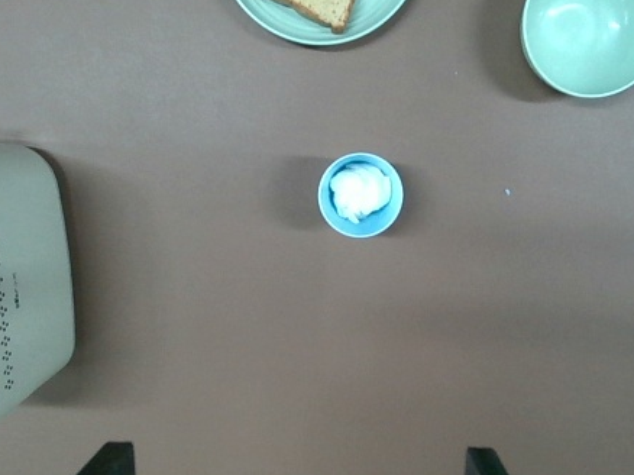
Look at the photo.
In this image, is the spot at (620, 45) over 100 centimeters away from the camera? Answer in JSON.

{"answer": false}

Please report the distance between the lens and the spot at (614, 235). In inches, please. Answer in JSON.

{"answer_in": 23.2}

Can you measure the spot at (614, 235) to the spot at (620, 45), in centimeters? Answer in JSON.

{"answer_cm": 19.2}

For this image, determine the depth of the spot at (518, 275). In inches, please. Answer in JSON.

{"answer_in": 23.7}

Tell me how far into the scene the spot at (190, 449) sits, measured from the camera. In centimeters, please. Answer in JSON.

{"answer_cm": 64.9}

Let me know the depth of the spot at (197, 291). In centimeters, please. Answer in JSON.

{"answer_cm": 61.8}

